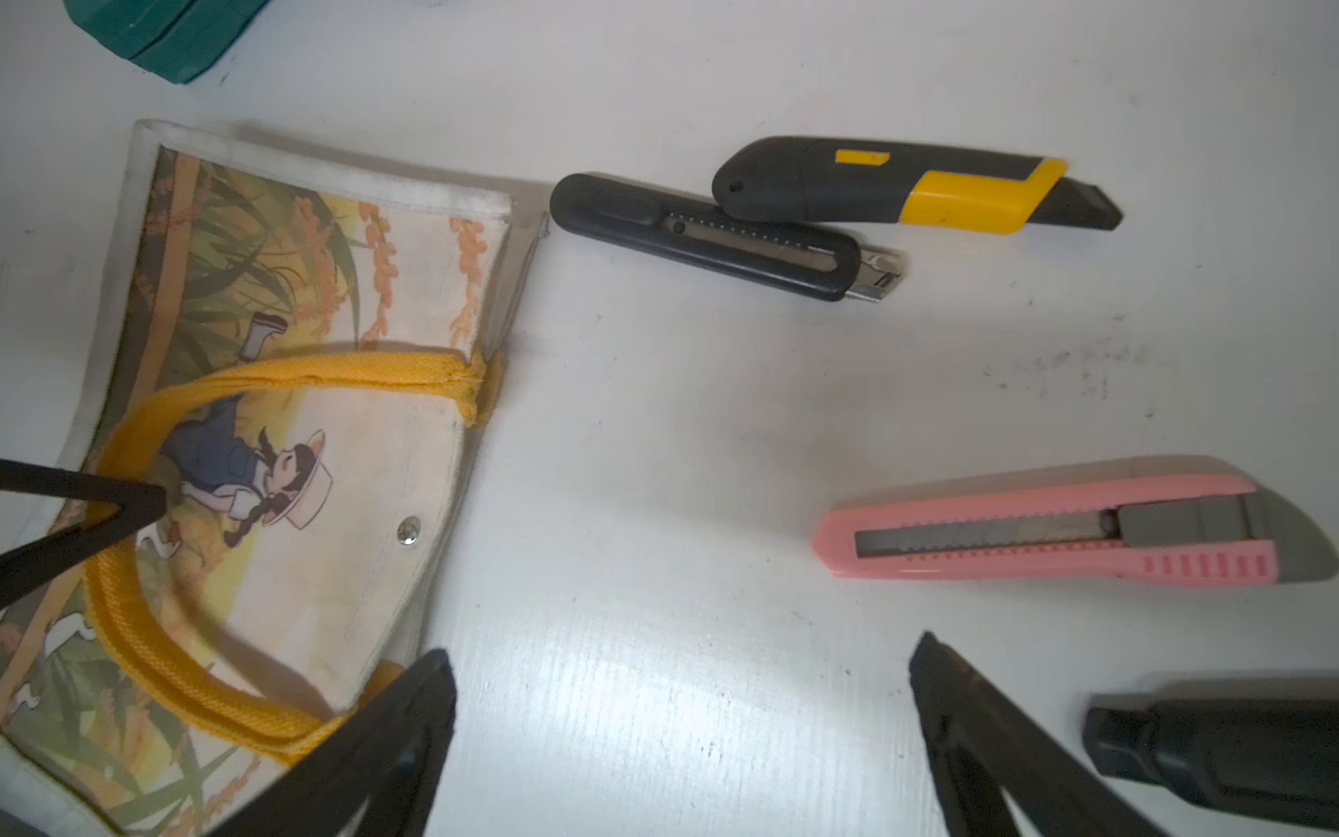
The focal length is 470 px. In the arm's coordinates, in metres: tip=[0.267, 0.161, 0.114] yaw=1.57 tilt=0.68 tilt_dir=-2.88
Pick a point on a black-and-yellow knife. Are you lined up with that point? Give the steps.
Black-and-yellow knife: pixel (890, 186)
Spot straight below the gripper: (727, 594)
Offset right in the picture ~ 0.069 m
Offset up in the picture ~ 0.149 m
Picture right, in the arm's axes = (cos(yaw), sin(yaw)) = (cos(1.57), sin(1.57)) = (0.001, 1.000)
Picture up, in the arm's axes = (-sin(yaw), cos(yaw)) = (-1.000, 0.001)
Move = offset right * picture right + offset up * picture up = 0.069 * (0.001, 1.000) + 0.149 * (-1.000, 0.001) = (-0.149, 0.069) m
Target = tip + move = (0.267, 0.161) + (-0.149, 0.069) = (0.118, 0.230) m
Distance to move = sqrt((-0.149)**2 + 0.069**2) = 0.164 m
Lined up (within 0.02 m)? 0.164 >= 0.02, so no
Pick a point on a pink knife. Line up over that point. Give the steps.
Pink knife: pixel (1051, 528)
Spot straight below the gripper: (727, 594)
Offset right in the picture ~ 0.118 m
Offset up in the picture ~ 0.027 m
Picture right, in the arm's axes = (cos(yaw), sin(yaw)) = (cos(1.57), sin(1.57)) = (0.001, 1.000)
Picture up, in the arm's axes = (-sin(yaw), cos(yaw)) = (-1.000, 0.001)
Move = offset right * picture right + offset up * picture up = 0.118 * (0.001, 1.000) + 0.027 * (-1.000, 0.001) = (-0.027, 0.118) m
Target = tip + move = (0.267, 0.161) + (-0.027, 0.118) = (0.240, 0.279) m
Distance to move = sqrt((-0.027)**2 + 0.118**2) = 0.121 m
Lined up already (within 0.02 m)? 0.121 >= 0.02, so no
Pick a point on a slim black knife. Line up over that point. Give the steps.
Slim black knife: pixel (723, 238)
Spot straight below the gripper: (727, 594)
Offset right in the picture ~ 0.002 m
Offset up in the picture ~ 0.143 m
Picture right, in the arm's axes = (cos(yaw), sin(yaw)) = (cos(1.57), sin(1.57)) = (0.001, 1.000)
Picture up, in the arm's axes = (-sin(yaw), cos(yaw)) = (-1.000, 0.001)
Move = offset right * picture right + offset up * picture up = 0.002 * (0.001, 1.000) + 0.143 * (-1.000, 0.001) = (-0.143, 0.002) m
Target = tip + move = (0.267, 0.161) + (-0.143, 0.002) = (0.124, 0.163) m
Distance to move = sqrt((-0.143)**2 + 0.002**2) = 0.143 m
Lined up already (within 0.02 m)? 0.143 >= 0.02, so no
